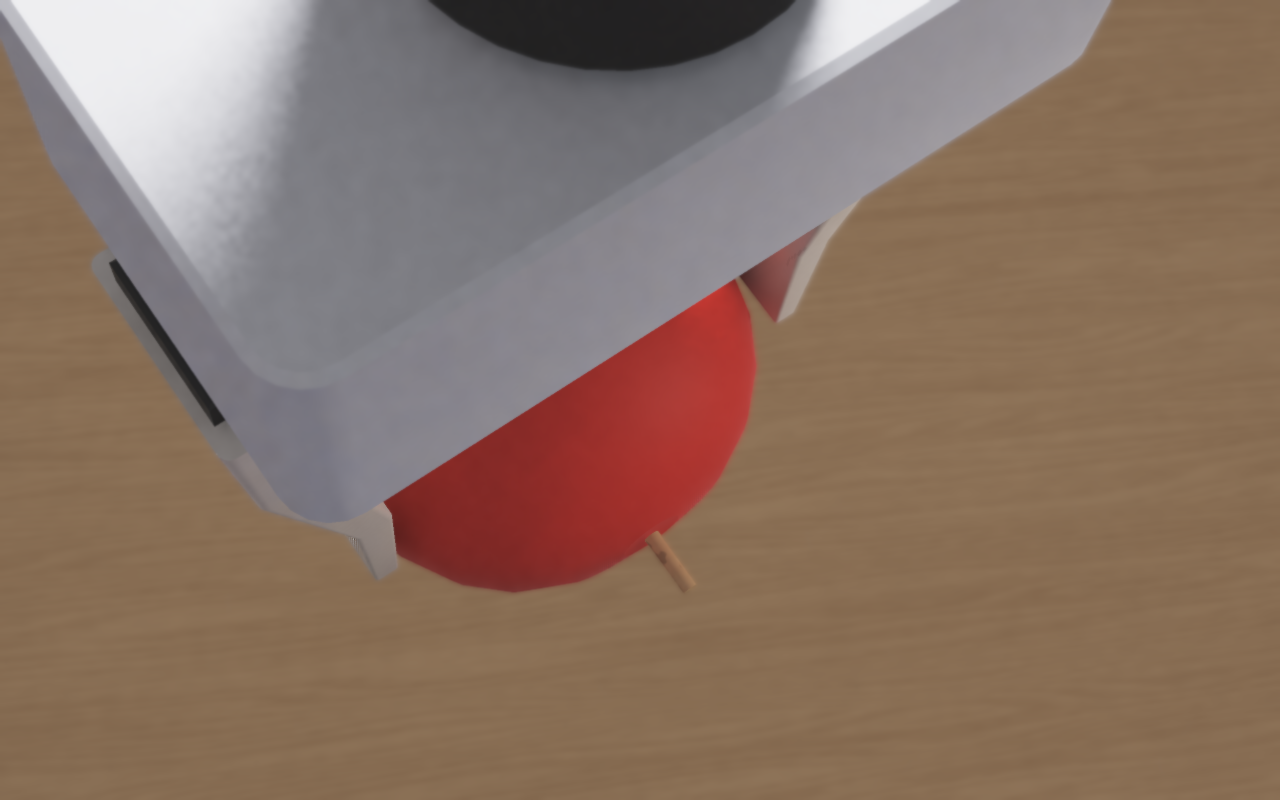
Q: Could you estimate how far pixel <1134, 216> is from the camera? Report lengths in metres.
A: 1.93 m
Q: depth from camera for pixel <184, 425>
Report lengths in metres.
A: 1.70 m
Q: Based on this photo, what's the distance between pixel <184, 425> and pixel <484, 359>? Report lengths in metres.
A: 1.54 m
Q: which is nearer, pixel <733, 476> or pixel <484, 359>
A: Pixel <484, 359>
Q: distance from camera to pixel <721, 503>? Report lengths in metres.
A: 1.72 m
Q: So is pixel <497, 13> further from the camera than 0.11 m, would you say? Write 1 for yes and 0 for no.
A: 1
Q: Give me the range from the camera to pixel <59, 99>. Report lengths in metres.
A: 0.19 m
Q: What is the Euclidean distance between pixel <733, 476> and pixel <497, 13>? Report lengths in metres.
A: 1.56 m
